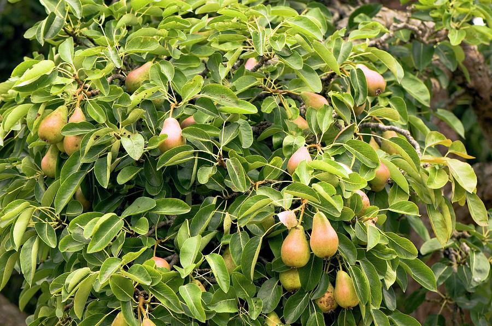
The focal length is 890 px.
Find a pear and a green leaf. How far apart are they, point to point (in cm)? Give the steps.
Pear: pixel (74, 140), depth ≈ 161.2 cm
Green leaf: pixel (193, 300), depth ≈ 143.6 cm
Offset across the image ≈ 34.9 cm
Depth offset = 161.2 - 143.6 = 17.6 cm
Total distance = sqrt(offset across the image^2 + depth offset^2) = sqrt(34.9^2 + 17.6^2) = 39.1 cm
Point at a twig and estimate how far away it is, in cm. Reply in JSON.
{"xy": [396, 130], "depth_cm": 175.3}
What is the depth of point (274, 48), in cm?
164.7
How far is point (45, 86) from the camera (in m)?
1.622
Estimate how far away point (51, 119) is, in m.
1.601
